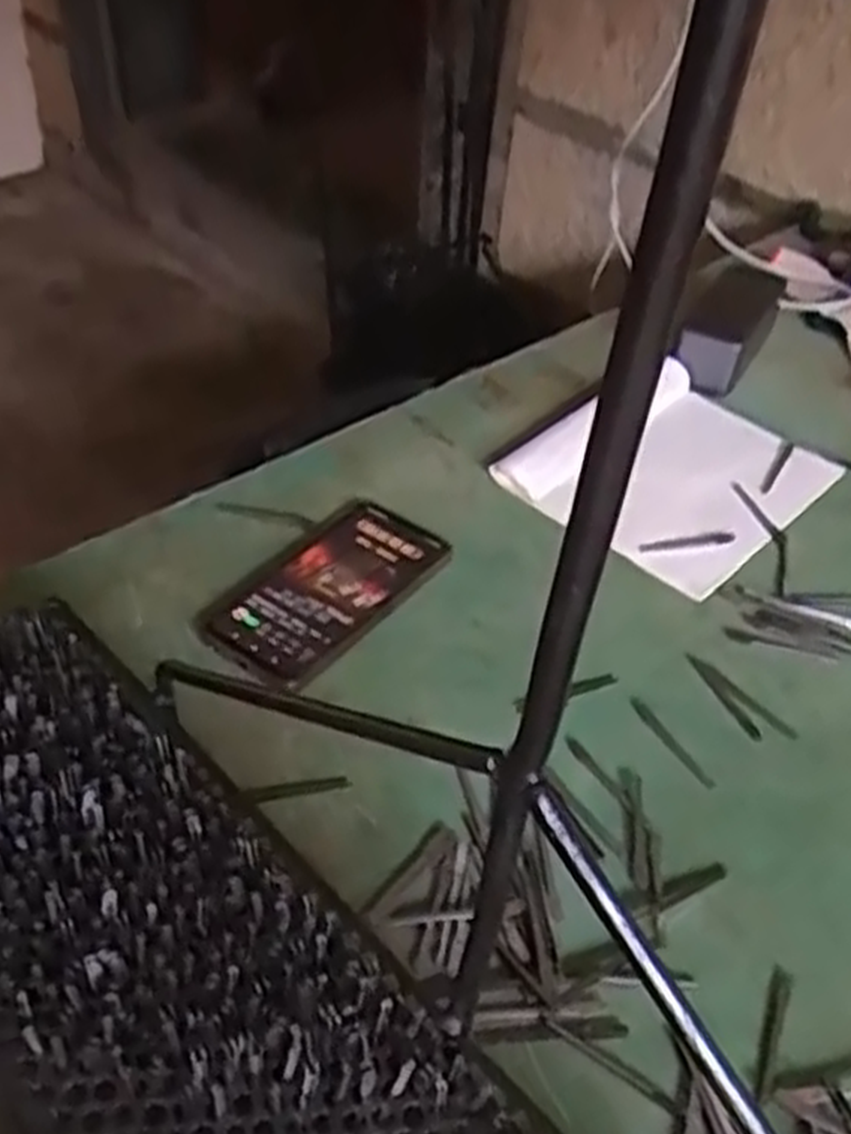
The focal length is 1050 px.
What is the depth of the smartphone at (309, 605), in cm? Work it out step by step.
Edge pixels: (237, 665), (405, 519)
Physical span across the line of sight ≈ 13.5 cm
Apparent span = √((405 - 237)² + (665 - 519)²) = 223 px
Distance from the camera = focal length · physical span / apparent span = 1050 · 13.5 / 223 = 63.6 cm
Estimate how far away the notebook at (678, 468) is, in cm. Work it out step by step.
Edge pixels: (489, 468), (843, 473)
Physical span across the line of sight ≈ 24.7 cm
Apparent span = √((843 - 489)² + (473 - 468)²) = 354 px
Distance from the camera = focal length · physical span / apparent span = 1050 · 24.7 / 354 = 73.3 cm
